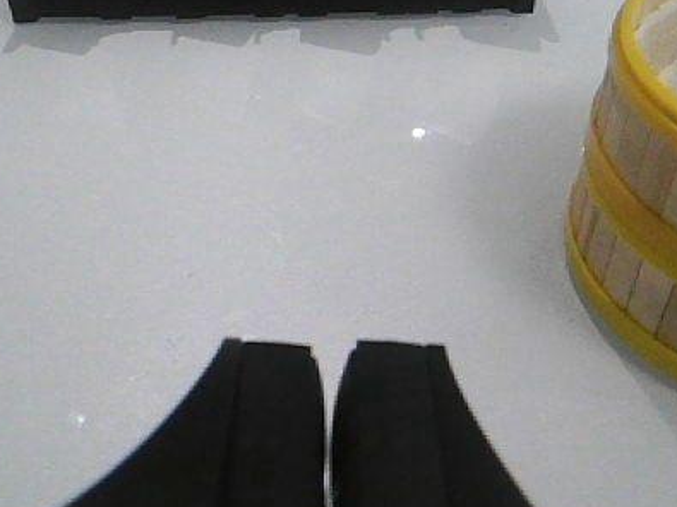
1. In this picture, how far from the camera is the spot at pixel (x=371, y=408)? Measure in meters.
Close to 0.102 m.
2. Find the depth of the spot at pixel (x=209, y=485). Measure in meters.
I'd say 0.084 m.
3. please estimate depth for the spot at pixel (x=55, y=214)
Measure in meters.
I'd say 0.486 m.
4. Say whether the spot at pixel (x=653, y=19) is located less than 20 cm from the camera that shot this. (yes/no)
no
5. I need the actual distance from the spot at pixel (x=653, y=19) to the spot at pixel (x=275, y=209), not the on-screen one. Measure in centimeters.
I get 22.5 cm.
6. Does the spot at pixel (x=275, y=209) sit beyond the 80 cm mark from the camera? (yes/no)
no
